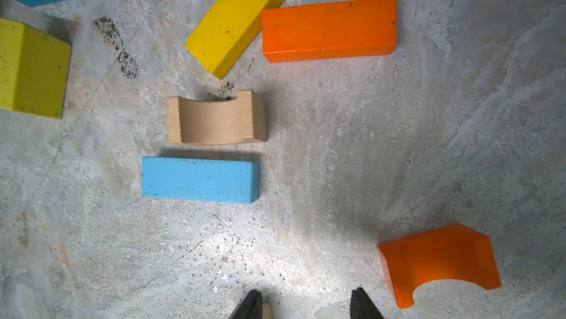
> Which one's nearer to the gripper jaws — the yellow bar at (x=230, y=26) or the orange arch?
the orange arch
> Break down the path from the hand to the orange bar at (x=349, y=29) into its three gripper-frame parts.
1.3 in right / 4.3 in up / 4.2 in forward
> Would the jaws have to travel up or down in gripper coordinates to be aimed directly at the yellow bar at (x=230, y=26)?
up
